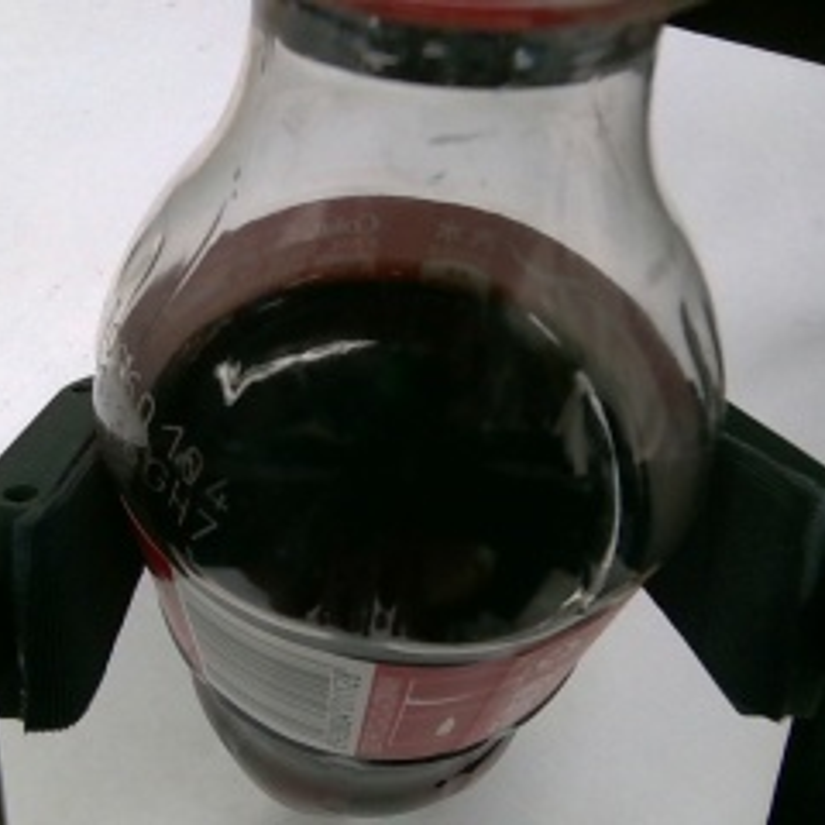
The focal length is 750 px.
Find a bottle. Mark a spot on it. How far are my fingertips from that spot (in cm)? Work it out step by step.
Where the fingertips would meet: pixel (393, 426), depth ~ 11.2 cm
Bottle: pixel (410, 383), depth ~ 6.7 cm
Forward = object depth - fingertip depth = 6.7 - 11.2 = -4.5 cm
Right of the fingertips ~ -0.2 cm
Down from the fingertips ~ -0.5 cm
Distance = sqrt(forward**2 + right**2 + down**2) = sqrt((-4.5)**2 + (-0.2)**2 + (-0.5)**2) = 4.5 cm
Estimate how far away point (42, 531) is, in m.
0.076
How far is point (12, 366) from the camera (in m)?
0.259
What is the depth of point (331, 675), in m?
0.077
